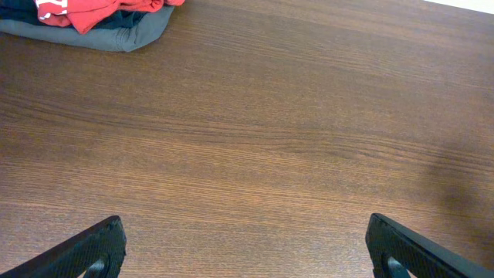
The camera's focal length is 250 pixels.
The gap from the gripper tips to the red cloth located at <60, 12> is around 14.9 in.
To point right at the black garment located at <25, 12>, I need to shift 11.9 in to the left and 3.1 in up.
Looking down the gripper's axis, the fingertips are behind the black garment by 12.1 in.
